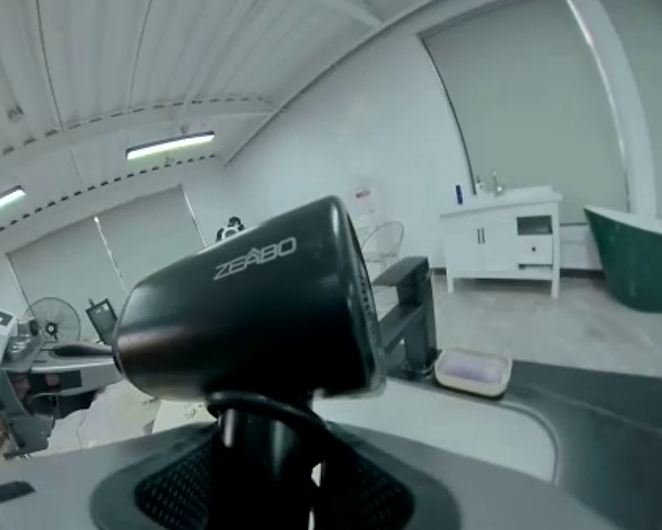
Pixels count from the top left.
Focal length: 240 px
(1) Can you see whether point (145, 186) or point (448, 293) is farther from the camera?
Solution: Point (145, 186)
(2) I want to know how far the barrel at (250, 323) is from point (308, 263). Measure in m.
Solution: Around 0.03 m
(3) Is the barrel at (250, 323) out past 0.1 m from the camera? Write 1 for yes and 0 for no.
Solution: 0
